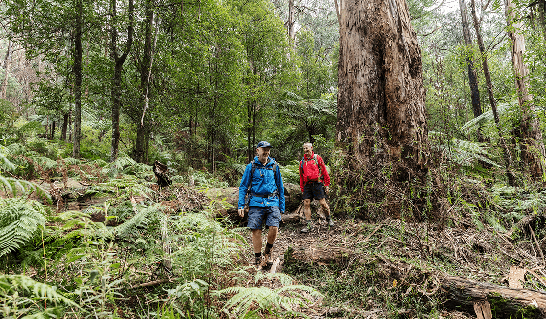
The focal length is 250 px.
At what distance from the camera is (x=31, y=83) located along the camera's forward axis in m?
6.68

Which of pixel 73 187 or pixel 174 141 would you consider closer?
pixel 73 187

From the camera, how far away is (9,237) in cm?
191

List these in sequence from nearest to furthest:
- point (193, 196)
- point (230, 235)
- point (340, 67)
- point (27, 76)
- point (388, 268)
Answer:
point (230, 235), point (388, 268), point (193, 196), point (340, 67), point (27, 76)

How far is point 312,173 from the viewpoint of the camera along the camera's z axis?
5562 millimetres

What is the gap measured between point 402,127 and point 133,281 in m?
5.07

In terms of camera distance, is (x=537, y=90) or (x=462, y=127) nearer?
(x=537, y=90)

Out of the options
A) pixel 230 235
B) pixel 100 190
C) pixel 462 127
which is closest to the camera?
pixel 230 235

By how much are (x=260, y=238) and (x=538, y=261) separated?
3.71 meters

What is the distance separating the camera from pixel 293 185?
7219mm

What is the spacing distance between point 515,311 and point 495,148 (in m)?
2.55

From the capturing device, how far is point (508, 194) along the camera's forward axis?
16.4 ft

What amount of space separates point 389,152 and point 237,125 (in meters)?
6.68

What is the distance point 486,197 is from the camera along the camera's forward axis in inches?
158

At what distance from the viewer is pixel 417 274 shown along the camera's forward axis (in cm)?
296

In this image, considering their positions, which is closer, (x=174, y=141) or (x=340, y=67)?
(x=340, y=67)

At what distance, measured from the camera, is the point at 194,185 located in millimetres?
6629

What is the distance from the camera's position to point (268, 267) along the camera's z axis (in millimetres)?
3947

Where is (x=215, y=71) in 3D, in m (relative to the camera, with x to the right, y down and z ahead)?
(-2.19, -3.39, 9.67)

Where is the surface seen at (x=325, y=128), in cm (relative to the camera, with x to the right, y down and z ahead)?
(272, -159, 1313)

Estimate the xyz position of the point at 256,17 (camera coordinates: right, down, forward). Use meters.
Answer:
(-0.82, -7.00, 12.48)

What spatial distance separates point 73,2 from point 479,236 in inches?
407

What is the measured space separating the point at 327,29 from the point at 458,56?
22159mm
